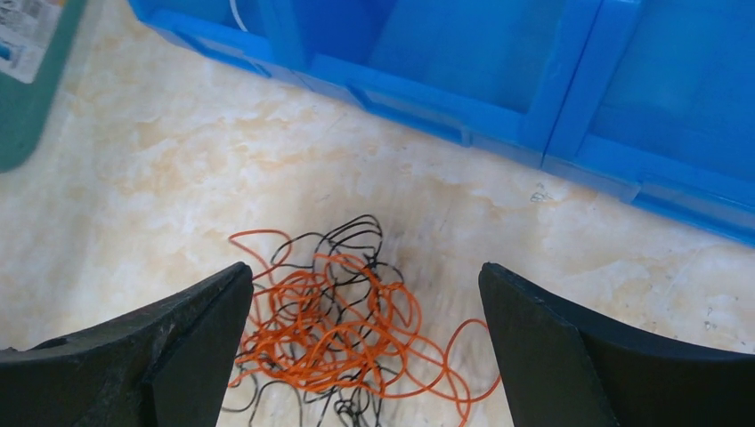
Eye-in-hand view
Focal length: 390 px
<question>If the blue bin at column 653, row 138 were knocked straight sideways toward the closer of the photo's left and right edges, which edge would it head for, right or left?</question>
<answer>right</answer>
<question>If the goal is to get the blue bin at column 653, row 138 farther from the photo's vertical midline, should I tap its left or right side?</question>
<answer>left</answer>
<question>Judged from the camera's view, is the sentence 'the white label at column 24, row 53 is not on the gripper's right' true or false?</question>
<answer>true</answer>
